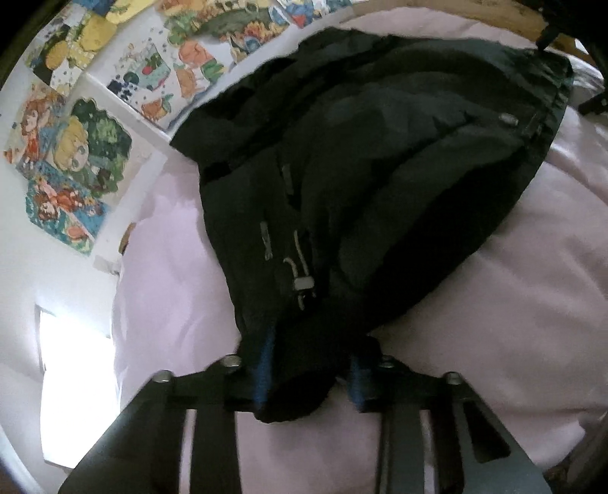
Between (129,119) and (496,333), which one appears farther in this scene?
(129,119)

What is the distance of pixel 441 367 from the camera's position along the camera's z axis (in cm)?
11.1

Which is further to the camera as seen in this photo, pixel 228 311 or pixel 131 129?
pixel 131 129

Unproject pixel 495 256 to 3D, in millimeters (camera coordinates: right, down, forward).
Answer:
(129, 2, 119)

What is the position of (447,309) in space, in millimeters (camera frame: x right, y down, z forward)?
(90, 35, 125)

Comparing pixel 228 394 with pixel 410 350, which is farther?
pixel 410 350

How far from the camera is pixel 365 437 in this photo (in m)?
0.103

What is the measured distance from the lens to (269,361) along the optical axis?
0.254 feet

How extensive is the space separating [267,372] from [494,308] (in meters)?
0.137

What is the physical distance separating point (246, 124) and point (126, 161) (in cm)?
49.4

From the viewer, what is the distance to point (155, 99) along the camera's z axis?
0.453 meters

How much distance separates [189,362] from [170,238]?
0.186 metres

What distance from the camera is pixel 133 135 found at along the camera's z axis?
0.484 meters

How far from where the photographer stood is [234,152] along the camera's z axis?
322 mm

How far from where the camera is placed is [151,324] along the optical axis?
221mm

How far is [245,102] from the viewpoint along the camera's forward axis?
0.353 metres

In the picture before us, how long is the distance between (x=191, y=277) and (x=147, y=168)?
0.580 metres

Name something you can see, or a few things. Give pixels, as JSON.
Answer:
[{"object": "black puffer jacket", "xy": [361, 159]}, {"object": "small metal snap", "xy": [509, 119]}, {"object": "pale pink sheet", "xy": [513, 304]}]
